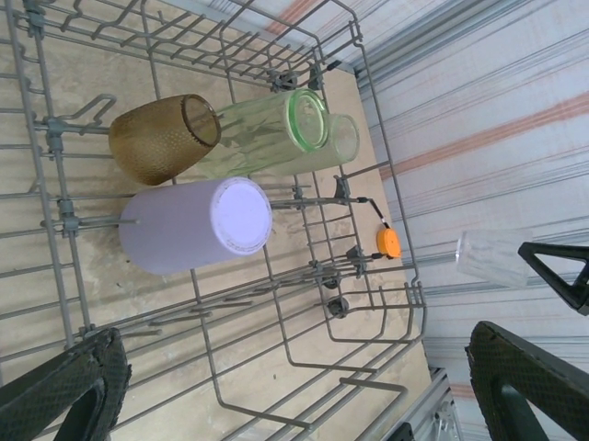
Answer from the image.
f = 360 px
Estimate the camera's range to the spot at column 232, row 361. Use cm.
Depth: 42.9 cm.
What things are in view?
Cups, a wire rack, an orange object, striped fabric, gripper fingers
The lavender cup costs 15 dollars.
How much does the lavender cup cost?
15 dollars
Hey, which is nearer the camera, the spot at column 409, row 197 or the orange disc @ column 387, row 243?
The nearer one is the orange disc @ column 387, row 243.
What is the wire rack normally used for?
It holds dishes such as cups while they are washed or dried.
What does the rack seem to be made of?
Grey metal wire, possibly coated
How far away does the amber cup @ column 161, row 140 sit from the point where this was shot (cm)?
Its depth is about 30.2 cm.
